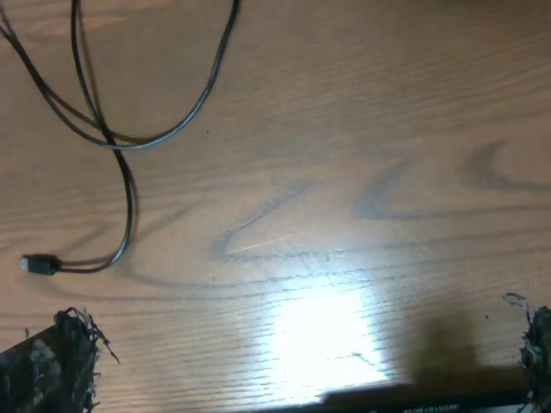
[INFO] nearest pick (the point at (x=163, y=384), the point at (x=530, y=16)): The point at (x=530, y=16)
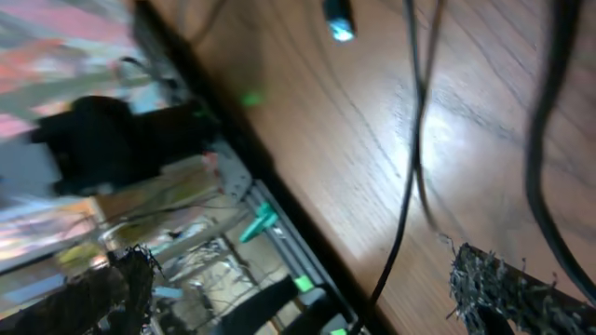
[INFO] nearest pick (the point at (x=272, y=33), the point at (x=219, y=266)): The point at (x=272, y=33)
